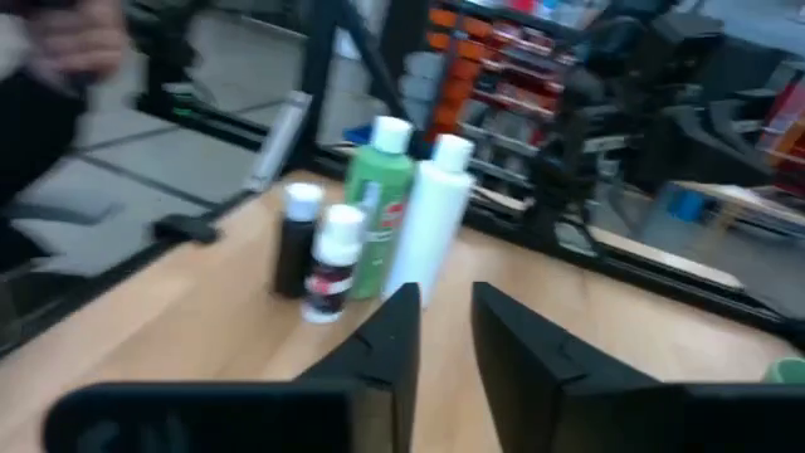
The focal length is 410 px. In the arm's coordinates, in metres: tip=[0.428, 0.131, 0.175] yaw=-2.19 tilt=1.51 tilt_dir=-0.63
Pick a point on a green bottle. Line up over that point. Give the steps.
Green bottle: pixel (381, 167)
Going straight down, the gripper lands: below the picture
Offset right in the picture: about -0.022 m
Offset up in the picture: about 0.217 m
Picture right, in the arm's axes = (cos(yaw), sin(yaw)) = (cos(-2.19), sin(-2.19)) = (-0.580, -0.814)
Picture up, in the arm's axes = (-sin(yaw), cos(yaw)) = (0.814, -0.580)
Move = offset right * picture right + offset up * picture up = -0.022 * (-0.580, -0.814) + 0.217 * (0.814, -0.580) = (0.189, -0.108) m
Goal = tip + move = (0.428, 0.131) + (0.189, -0.108) = (0.617, 0.023) m
Length of the move = sqrt(0.189^2 + (-0.108)^2) = 0.218 m
Lined up before the move (within 0.02 m)? 0.218 >= 0.02, so no
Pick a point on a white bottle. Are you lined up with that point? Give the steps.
White bottle: pixel (443, 180)
Going straight down, the gripper lands: below the picture
Offset right in the picture: about 0.028 m
Offset up in the picture: about 0.223 m
Picture right, in the arm's axes = (cos(yaw), sin(yaw)) = (cos(-2.19), sin(-2.19)) = (-0.580, -0.814)
Picture up, in the arm's axes = (-sin(yaw), cos(yaw)) = (0.814, -0.580)
Move = offset right * picture right + offset up * picture up = 0.028 * (-0.580, -0.814) + 0.223 * (0.814, -0.580) = (0.165, -0.152) m
Goal = tip + move = (0.428, 0.131) + (0.165, -0.152) = (0.593, -0.021) m
Length of the move = sqrt(0.165^2 + (-0.152)^2) = 0.224 m
Lined up (within 0.02 m)? 0.224 >= 0.02, so no
